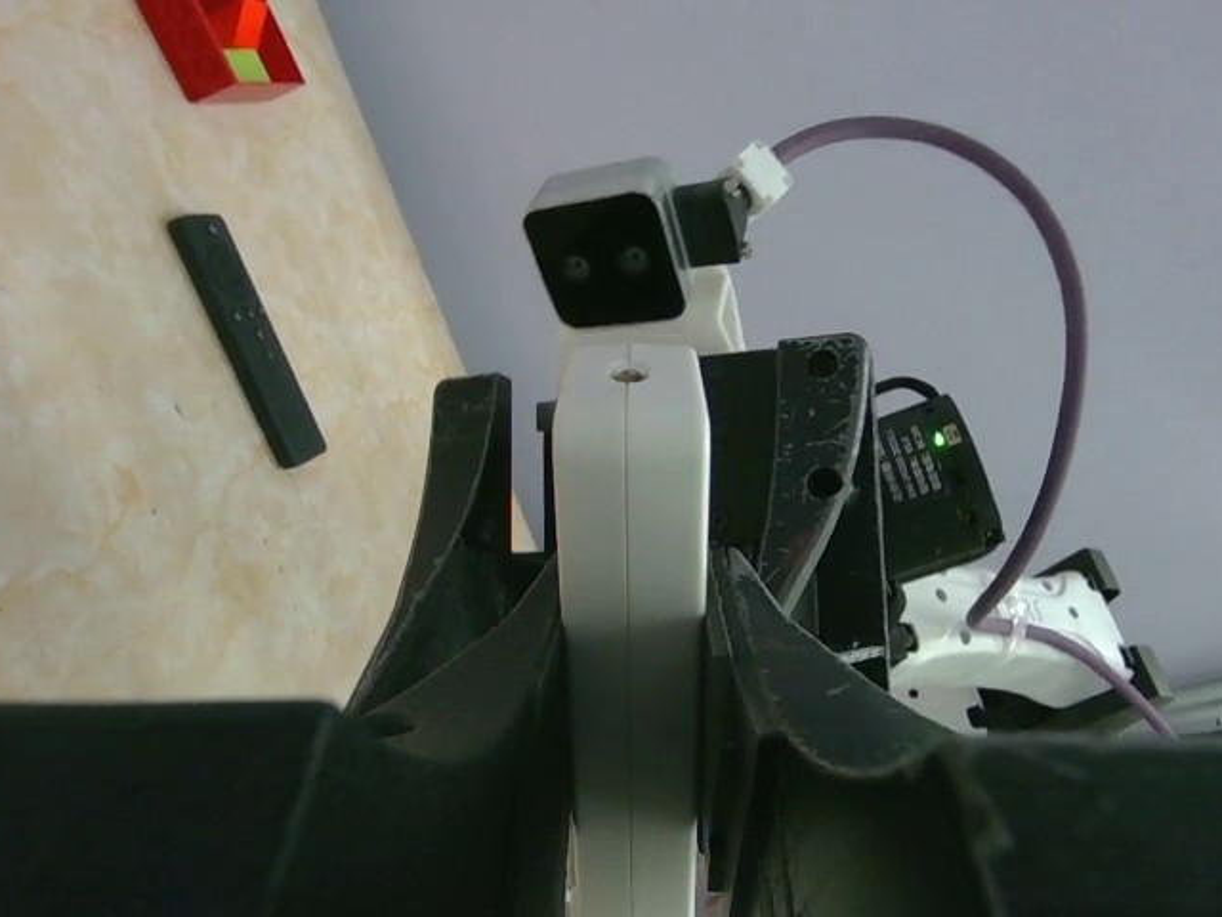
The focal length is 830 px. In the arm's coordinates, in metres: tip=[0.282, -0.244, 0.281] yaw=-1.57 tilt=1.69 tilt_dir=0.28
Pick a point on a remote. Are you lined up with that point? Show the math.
Remote: at (199, 234)
Going straight down, the gripper lands: left of the image
Error right in the image ≈ -0.064 m, after correcting for the viewing angle (in raw pixels, the point is right of the landing spot)
Error up in the image ≈ 0.337 m
Image right, in the arm's axes = (cos(yaw), sin(yaw)) = (cos(-1.57), sin(-1.57)) = (0.001, -1.000)
Image up, in the arm's axes = (-sin(yaw), cos(yaw)) = (1.000, 0.001)
Move = error right × image right + error up × image up = -0.064 × (0.001, -1.000) + 0.337 × (1.000, 0.001) = (0.337, 0.064) m
Goal = tip + move = (0.282, -0.244) + (0.337, 0.064) = (0.619, -0.180) m
Distance to move = √(0.337² + 0.064²) = 0.343 m
Lined up (within 0.02 m)? 0.343 ≥ 0.02, so no
